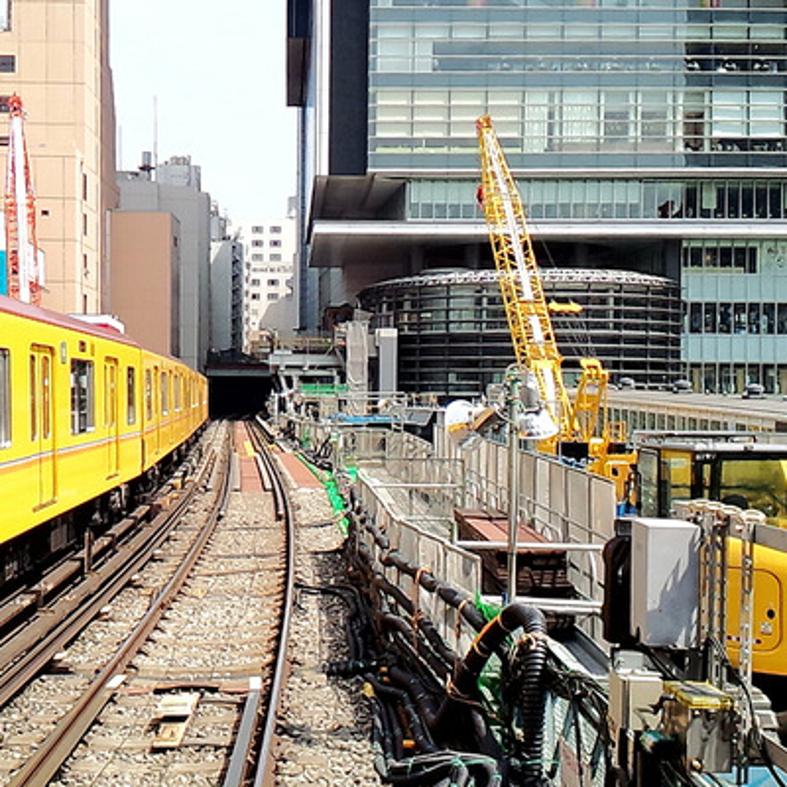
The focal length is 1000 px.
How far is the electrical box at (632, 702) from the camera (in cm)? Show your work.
Edges: (616, 669), (616, 737)
Real size ≈ 22.3 cm
Size in the image = 737 − 669 = 68 px
Distance = focal length × real size ÷ size in the image = 1000 × 22.3 ÷ 68 = 327.9 cm
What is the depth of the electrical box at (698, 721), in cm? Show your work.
Edges: (698, 681), (698, 772)
Real size ≈ 27.1 cm
Size in the image = 772 − 681 = 91 px
Distance = focal length × real size ÷ size in the image = 1000 × 27.1 ÷ 91 = 297.8 cm
